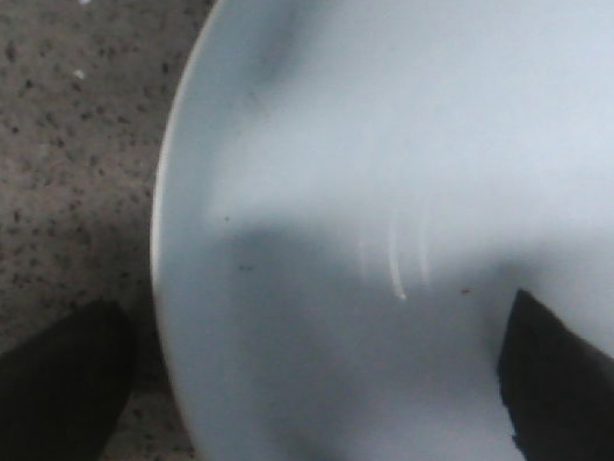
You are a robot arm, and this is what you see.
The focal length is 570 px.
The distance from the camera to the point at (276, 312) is 12.3cm.
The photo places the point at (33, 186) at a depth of 12.4cm.
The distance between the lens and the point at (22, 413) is 7.6cm.
